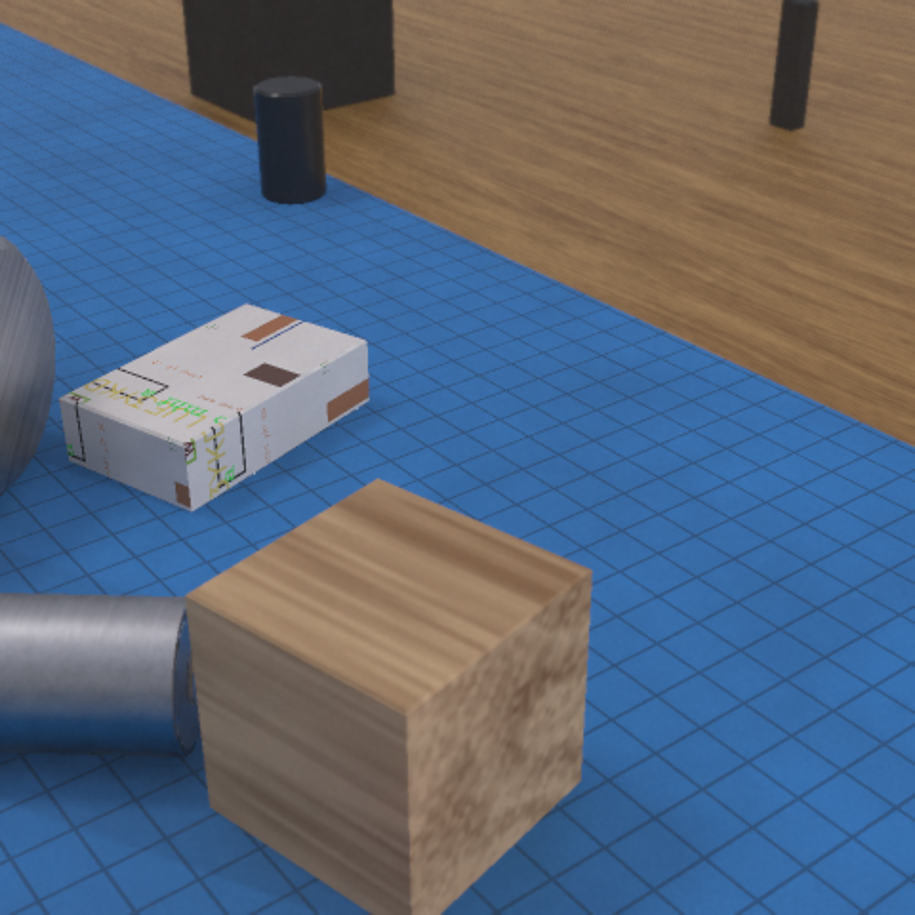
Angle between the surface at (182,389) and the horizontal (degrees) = 0
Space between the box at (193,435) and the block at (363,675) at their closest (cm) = 9
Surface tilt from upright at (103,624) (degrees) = 77
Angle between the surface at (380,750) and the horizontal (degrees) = 90
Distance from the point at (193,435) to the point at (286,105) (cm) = 24
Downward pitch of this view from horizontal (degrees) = 30
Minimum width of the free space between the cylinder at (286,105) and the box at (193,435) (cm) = 15
